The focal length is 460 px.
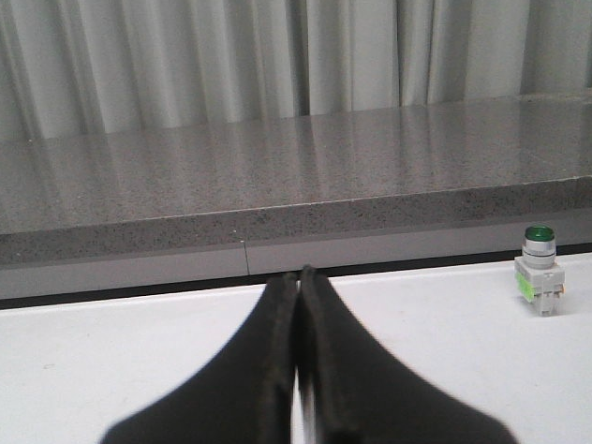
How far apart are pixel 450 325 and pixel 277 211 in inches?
8.04

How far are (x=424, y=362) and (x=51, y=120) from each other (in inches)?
36.57

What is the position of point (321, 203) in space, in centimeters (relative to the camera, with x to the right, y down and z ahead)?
(2.8, -2.0, 49.6)

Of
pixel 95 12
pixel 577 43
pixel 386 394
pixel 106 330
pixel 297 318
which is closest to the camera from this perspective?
pixel 386 394

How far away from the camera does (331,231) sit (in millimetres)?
510

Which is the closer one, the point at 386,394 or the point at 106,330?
the point at 386,394

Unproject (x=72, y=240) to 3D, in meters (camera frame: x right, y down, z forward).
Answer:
(-0.239, 0.019, 0.501)

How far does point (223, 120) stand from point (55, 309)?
59.6cm

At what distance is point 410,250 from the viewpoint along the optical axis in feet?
1.721

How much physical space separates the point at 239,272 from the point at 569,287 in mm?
345

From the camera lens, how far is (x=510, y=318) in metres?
0.434

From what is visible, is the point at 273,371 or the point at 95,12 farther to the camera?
the point at 95,12

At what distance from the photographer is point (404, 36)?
0.980 meters

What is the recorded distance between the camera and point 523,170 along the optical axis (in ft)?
1.727

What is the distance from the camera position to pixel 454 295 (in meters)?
0.477

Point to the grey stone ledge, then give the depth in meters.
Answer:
[278,193], 0.538 meters

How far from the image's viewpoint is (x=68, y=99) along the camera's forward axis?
99.9cm

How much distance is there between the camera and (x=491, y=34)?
1.006 m
